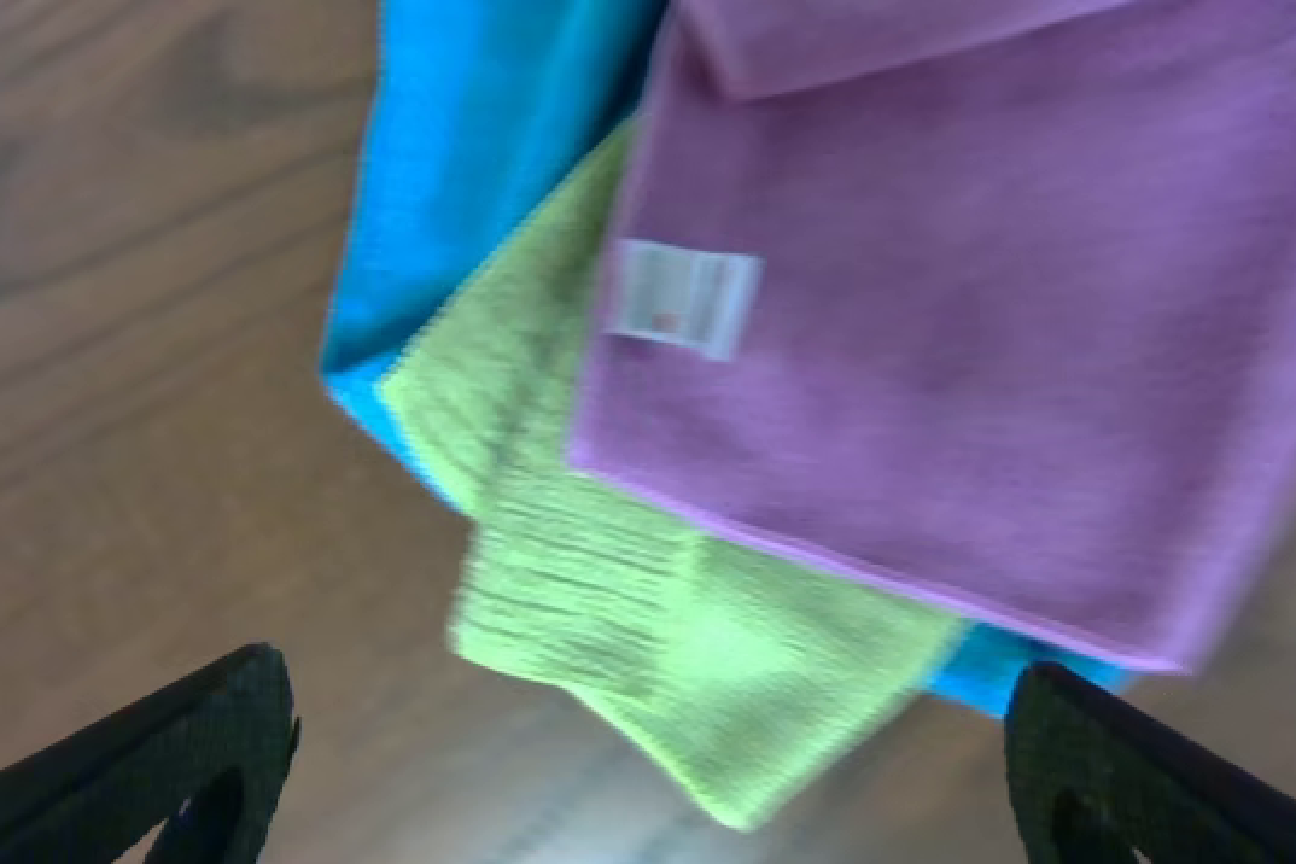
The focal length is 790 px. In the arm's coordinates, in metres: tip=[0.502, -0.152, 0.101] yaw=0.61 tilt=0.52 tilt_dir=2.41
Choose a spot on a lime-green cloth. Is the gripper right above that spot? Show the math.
Lime-green cloth: at (744, 660)
Where the gripper would land: (694, 614)
Error right in the image ≈ 0.011 m
Error up in the image ≈ -0.010 m
Image right, in the arm's axes = (cos(yaw), sin(yaw)) = (cos(0.61), sin(0.61)) = (0.820, 0.573)
Image up, in the arm's axes = (-sin(yaw), cos(yaw)) = (-0.573, 0.820)
Move = error right × image right + error up × image up = 0.011 × (0.820, 0.573) + (-0.010) × (-0.573, 0.820) = (0.015, -0.002) m
New position = tip + move = (0.502, -0.152) + (0.015, -0.002) = (0.517, -0.154) m
Distance to move = √(0.015² + (-0.002)²) = 0.015 m
Lined up (within 0.02 m)? 0.015 < 0.02, so yes
